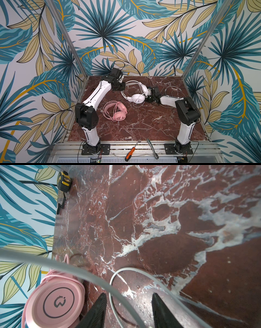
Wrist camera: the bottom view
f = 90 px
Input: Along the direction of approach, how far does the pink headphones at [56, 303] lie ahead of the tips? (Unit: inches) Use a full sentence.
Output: Along the gripper's pointing direction, the pink headphones at [56, 303] lies ahead of the fingertips by 2.2 inches.
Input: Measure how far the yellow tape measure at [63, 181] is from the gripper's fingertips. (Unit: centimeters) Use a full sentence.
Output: The separation between the fingertips and the yellow tape measure at [63, 181] measures 42.5 centimeters.
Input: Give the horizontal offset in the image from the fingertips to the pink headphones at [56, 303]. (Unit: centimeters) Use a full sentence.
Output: The lateral move that lines the hand up with the pink headphones at [56, 303] is 14.4 centimeters to the left.
